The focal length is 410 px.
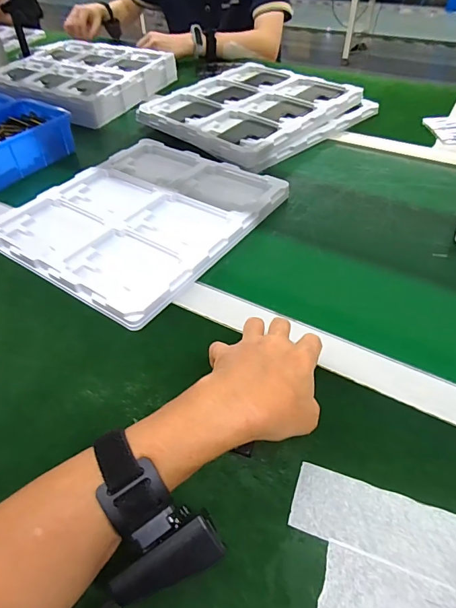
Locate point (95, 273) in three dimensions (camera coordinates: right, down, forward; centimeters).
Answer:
(-15.1, -3.4, 45.7)

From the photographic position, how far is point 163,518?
242mm

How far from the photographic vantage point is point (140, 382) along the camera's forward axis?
1.210 ft

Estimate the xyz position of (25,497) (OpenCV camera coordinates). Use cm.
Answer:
(-12.0, 11.5, 23.0)

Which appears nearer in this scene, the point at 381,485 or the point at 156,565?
the point at 156,565

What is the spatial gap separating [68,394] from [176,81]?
0.78 meters

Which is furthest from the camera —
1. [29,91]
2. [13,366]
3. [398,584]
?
[29,91]

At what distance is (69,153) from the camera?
2.224 ft

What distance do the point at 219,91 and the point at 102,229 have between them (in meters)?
0.43

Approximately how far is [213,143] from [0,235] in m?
0.35

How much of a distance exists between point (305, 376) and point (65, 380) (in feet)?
0.73

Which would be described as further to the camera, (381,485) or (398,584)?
(381,485)

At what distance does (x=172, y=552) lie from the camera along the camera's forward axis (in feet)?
0.77

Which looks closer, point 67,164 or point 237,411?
point 237,411

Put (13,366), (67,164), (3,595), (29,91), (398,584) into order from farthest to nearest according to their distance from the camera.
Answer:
1. (29,91)
2. (67,164)
3. (13,366)
4. (398,584)
5. (3,595)

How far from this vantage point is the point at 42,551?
0.665 feet

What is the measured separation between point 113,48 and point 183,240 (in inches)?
26.08

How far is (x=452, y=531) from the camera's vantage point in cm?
28.3

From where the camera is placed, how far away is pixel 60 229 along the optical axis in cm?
51.9

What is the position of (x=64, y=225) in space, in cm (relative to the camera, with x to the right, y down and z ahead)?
(-21.2, -10.1, 52.3)

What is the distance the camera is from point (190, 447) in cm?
23.5

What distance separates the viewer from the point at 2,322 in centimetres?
42.1

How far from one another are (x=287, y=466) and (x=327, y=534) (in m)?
0.05
